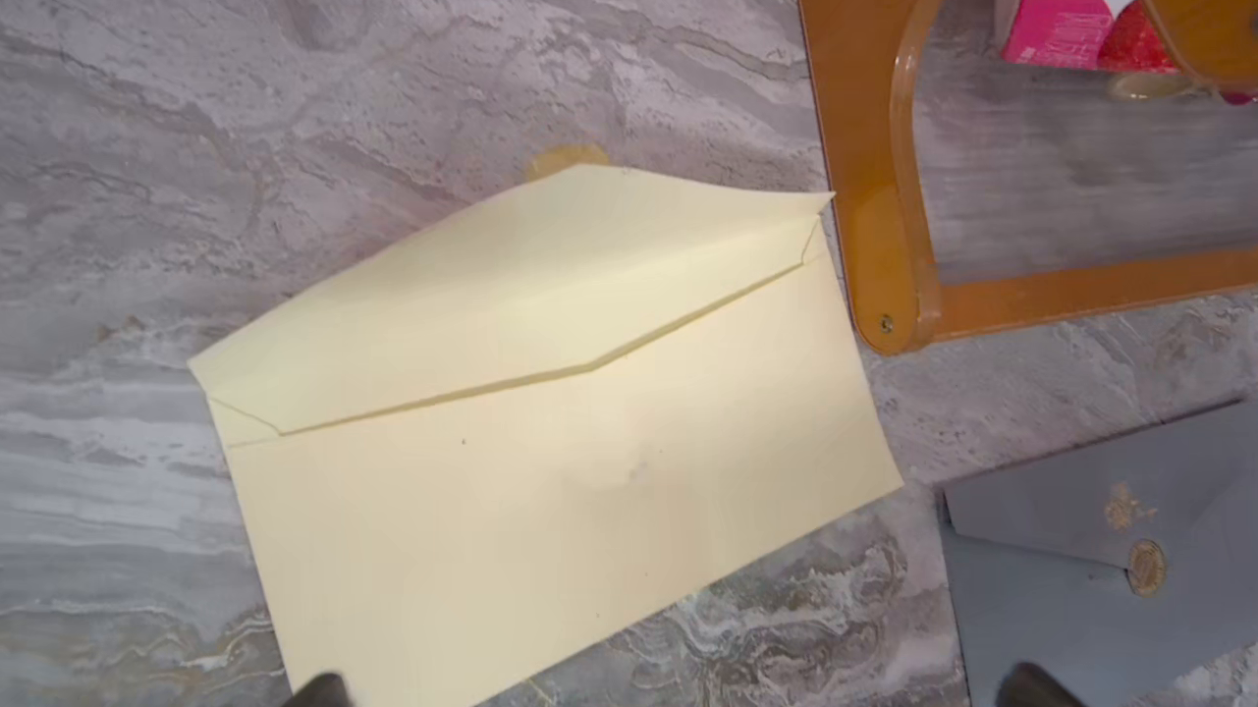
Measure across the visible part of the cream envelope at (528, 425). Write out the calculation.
Physical span ≈ 22.0 cm
Opposite edges: (257, 565), (833, 270)
Apparent span = √((833 - 257)² + (565 - 270)²) = 647 px
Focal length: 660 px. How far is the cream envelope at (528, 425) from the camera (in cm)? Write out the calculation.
Depth = focal length · physical span / apparent span = 660 · 22.0 / 647 = 22.4 cm
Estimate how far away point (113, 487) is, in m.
0.18
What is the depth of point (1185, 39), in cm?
14.9
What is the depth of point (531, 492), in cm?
22.1
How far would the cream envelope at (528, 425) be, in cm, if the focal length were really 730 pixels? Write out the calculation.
Depth = focal length · physical span / apparent span = 730 · 22.0 / 647 = 24.8 cm
